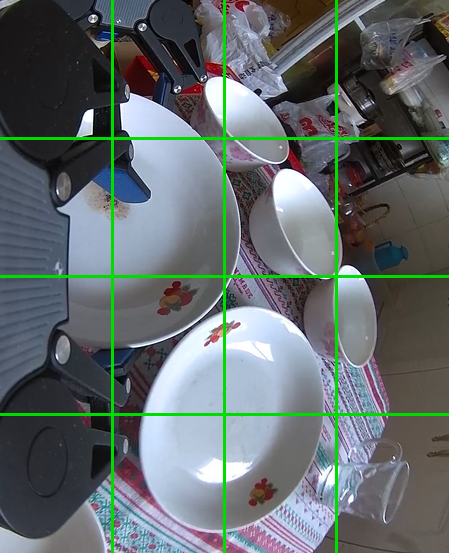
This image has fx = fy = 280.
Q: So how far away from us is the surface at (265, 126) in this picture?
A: about 10.8in
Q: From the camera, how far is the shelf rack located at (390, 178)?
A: about 42.9in
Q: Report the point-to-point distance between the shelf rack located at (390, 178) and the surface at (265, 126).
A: about 45.2in
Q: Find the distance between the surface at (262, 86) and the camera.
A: about 27.3in
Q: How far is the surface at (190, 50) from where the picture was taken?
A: about 6.5in
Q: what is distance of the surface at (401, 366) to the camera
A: about 38.8in
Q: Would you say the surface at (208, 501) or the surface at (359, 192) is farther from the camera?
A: the surface at (359, 192)
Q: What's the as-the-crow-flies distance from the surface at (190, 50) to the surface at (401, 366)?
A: about 50.6in
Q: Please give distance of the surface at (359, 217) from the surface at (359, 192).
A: about 5.3in
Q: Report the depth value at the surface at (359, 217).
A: about 51.3in
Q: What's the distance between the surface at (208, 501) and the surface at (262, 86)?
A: about 36.6in
